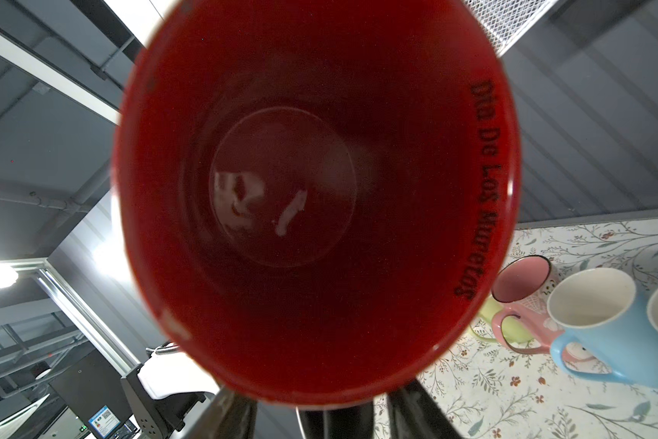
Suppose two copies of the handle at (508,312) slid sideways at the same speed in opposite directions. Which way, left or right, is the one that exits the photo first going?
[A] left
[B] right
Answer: [B]
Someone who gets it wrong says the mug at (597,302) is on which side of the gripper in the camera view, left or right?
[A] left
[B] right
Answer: [A]
